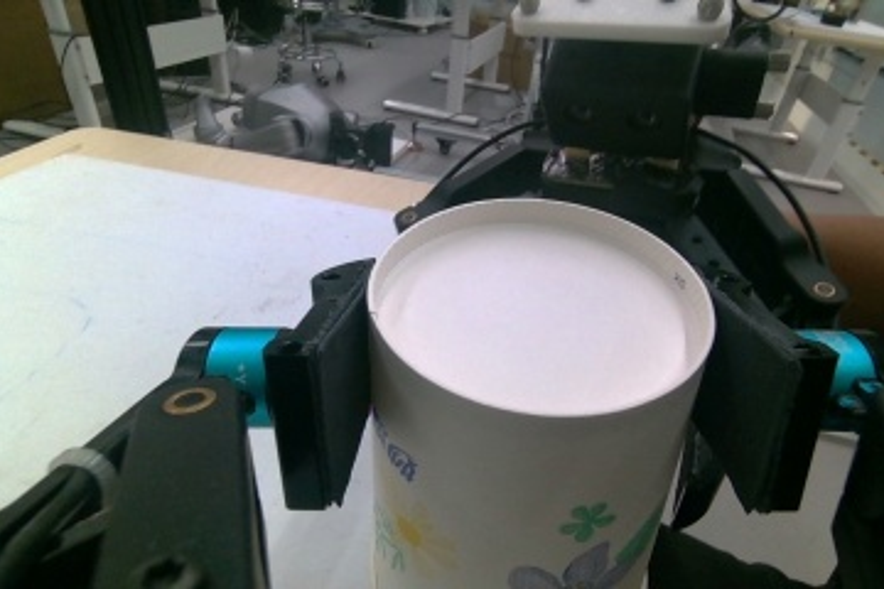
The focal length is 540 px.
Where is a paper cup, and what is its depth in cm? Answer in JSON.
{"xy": [543, 320], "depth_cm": 8.5}
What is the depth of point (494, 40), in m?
2.859
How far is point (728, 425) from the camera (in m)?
0.084
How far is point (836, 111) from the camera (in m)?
2.368
